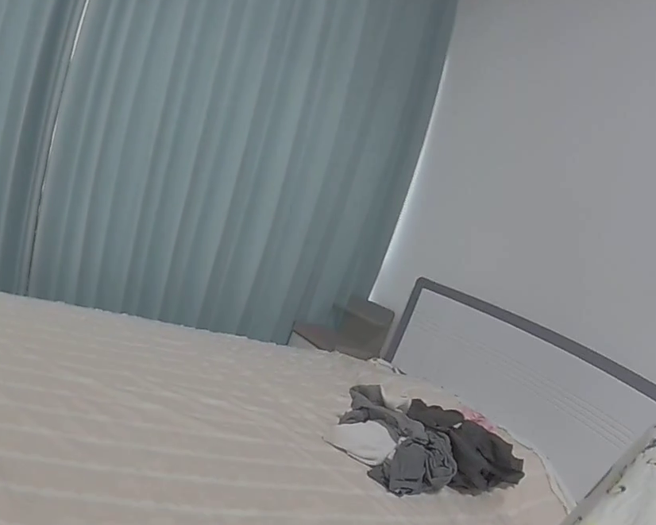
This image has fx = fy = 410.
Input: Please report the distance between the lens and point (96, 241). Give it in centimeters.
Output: 148.4 cm
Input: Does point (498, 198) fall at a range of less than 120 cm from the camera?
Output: No
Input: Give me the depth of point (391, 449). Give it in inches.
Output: 35.9 in
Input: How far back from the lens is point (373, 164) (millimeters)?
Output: 2190 mm
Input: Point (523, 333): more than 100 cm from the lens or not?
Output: Yes
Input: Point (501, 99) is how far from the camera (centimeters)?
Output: 196.3 cm
